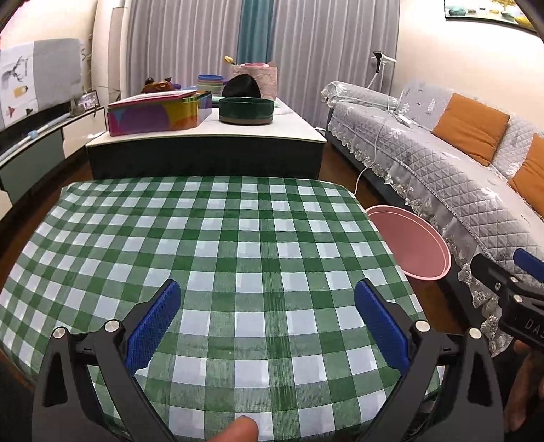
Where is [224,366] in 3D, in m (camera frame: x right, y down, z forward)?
(-0.045, 0.142, 0.174)

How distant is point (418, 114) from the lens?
133.3cm

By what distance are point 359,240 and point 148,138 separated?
18.24 inches

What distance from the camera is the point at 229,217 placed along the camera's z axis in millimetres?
359

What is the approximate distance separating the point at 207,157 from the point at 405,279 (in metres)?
0.437

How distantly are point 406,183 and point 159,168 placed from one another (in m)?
0.917

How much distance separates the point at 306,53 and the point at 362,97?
0.806m

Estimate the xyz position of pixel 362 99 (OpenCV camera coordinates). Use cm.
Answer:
(78.0, -103.4, 153.3)

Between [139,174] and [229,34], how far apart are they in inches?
79.97

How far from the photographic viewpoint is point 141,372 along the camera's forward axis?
0.488 ft

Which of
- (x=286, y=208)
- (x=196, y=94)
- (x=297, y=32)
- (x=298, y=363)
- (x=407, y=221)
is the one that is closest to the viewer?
(x=298, y=363)

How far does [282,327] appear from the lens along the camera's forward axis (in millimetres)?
216

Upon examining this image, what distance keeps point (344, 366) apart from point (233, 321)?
0.130m

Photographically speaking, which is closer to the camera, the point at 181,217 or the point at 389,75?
the point at 181,217

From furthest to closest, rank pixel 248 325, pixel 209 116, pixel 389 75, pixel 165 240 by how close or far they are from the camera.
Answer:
1. pixel 389 75
2. pixel 209 116
3. pixel 165 240
4. pixel 248 325

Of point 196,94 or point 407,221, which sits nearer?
point 196,94

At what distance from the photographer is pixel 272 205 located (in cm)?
40.2

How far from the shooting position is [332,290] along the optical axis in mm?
260

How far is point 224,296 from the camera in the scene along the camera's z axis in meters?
0.240

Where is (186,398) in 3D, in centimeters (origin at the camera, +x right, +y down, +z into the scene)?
(-7.8, 16.5, 14.0)

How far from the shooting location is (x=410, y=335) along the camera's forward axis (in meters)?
0.062

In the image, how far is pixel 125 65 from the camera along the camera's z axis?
1.277m
